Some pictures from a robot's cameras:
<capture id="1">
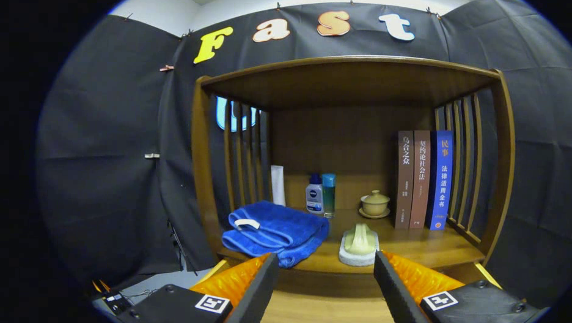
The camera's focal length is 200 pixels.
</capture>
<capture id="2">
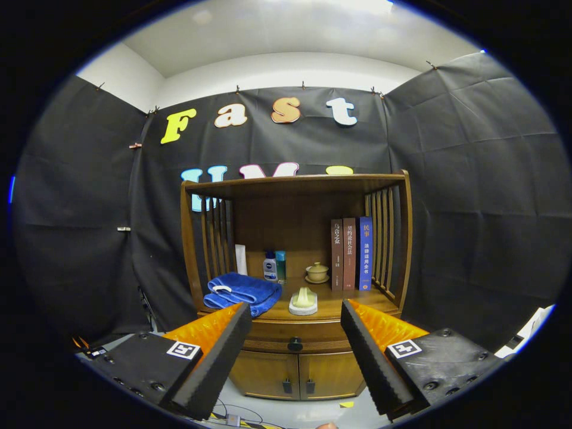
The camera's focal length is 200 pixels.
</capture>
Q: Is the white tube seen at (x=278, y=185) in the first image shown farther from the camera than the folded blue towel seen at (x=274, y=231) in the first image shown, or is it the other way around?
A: The white tube is farther.
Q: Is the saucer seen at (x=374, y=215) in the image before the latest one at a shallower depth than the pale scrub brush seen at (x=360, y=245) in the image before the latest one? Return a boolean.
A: False
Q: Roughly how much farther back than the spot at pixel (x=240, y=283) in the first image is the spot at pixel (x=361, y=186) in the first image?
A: Something like 479 millimetres.
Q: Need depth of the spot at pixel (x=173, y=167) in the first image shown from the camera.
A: I'd estimate 1129 millimetres.
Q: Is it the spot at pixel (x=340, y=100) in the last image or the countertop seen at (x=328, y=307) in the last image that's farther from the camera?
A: The spot at pixel (x=340, y=100) in the last image sits farther back.
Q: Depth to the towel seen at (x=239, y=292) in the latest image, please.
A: It's 474 millimetres away.
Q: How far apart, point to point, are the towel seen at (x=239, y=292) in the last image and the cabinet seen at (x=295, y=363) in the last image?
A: That's roughly 303 millimetres.
